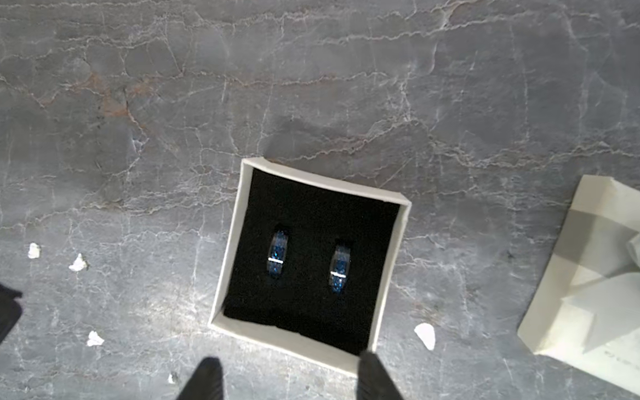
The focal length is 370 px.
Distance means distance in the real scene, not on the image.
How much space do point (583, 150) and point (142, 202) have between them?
0.706 ft

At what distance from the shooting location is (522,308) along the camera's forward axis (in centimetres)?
18.7

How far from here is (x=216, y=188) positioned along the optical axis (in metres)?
0.191

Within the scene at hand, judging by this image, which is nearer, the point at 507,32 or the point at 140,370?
the point at 507,32

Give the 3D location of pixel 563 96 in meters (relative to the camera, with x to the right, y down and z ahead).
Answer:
(0.108, -0.044, 0.178)

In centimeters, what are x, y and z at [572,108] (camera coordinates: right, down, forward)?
(11.2, -3.9, 17.8)

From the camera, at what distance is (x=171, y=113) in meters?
0.189

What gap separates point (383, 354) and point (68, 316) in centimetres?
17.4

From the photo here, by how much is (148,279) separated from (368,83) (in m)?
0.150

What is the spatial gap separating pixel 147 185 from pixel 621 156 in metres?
0.227

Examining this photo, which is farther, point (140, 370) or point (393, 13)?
point (140, 370)

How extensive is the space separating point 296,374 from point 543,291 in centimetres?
12.0

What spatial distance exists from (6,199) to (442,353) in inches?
9.85

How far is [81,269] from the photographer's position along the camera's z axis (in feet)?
0.654

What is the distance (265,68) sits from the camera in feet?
0.605

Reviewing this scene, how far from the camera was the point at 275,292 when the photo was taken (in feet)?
0.632

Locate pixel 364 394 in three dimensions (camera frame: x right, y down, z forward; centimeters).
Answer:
(0.9, 4.1, 9.0)

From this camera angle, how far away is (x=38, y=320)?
0.204 m

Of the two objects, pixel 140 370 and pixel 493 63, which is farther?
pixel 140 370

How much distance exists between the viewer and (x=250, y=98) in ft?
0.610

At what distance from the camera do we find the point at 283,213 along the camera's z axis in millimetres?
189
